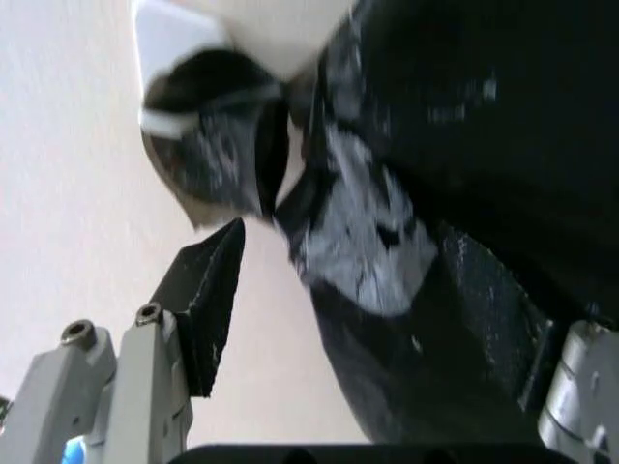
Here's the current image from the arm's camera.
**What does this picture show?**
It shows a gripper with black-padded fingers around a crumpled black plastic item on a pale surface.

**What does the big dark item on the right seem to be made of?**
It seems to be made of thin, shiny plastic.

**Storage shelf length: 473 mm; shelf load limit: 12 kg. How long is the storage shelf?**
The storage shelf is 473 mm long.

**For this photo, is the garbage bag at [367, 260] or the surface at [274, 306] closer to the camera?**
garbage bag at [367, 260]

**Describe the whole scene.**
A crumpled, shiny black sheet or bag fills much of the right side, with a bunched, twisted end reaching toward the upper left over a pale surface. A white object with rounded corners sits partly under that end. Grey gripper fingers with black pads come in from the lower left and lower right.

